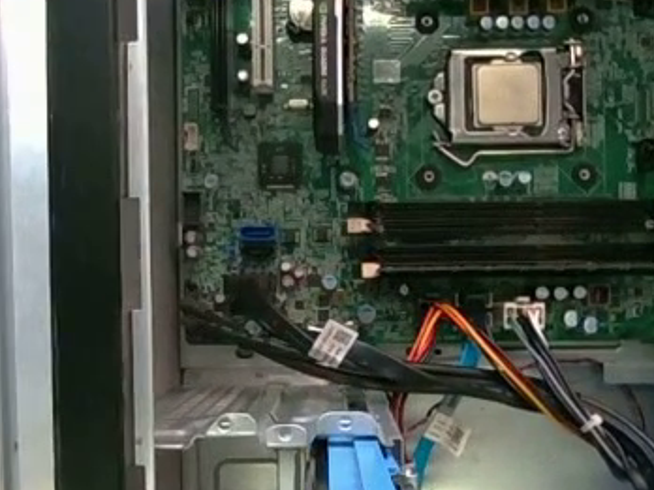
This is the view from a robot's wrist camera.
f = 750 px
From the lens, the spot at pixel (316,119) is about 12 inches away.
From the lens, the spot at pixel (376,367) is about 11 inches away.
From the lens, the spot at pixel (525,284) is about 14 inches away.
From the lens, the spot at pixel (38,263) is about 15 inches away.
